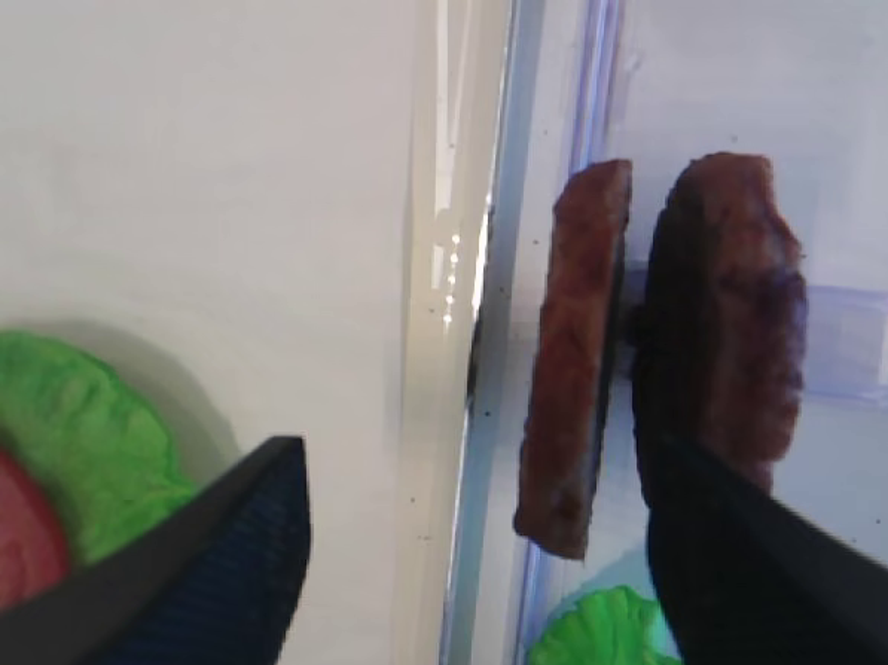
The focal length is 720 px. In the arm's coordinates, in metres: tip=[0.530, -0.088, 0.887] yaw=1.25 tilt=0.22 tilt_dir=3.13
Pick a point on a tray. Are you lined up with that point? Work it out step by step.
Tray: at (446, 298)
Where the gripper would land: (498, 361)
Offset right in the picture ≈ -0.016 m
Offset up in the picture ≈ 0.020 m
Picture right, in the arm's axes = (cos(yaw), sin(yaw)) = (cos(1.25), sin(1.25)) = (0.315, 0.949)
Picture up, in the arm's axes = (-sin(yaw), cos(yaw)) = (-0.949, 0.315)
Move = offset right * picture right + offset up * picture up = -0.016 * (0.315, 0.949) + 0.020 * (-0.949, 0.315) = (-0.024, -0.009) m
Target = tip + move = (0.530, -0.088) + (-0.024, -0.009) = (0.506, -0.097) m
Distance to move = sqrt((-0.024)^2 + (-0.009)^2) = 0.026 m
Lined up (within 0.02 m)? 0.026 >= 0.02, so no
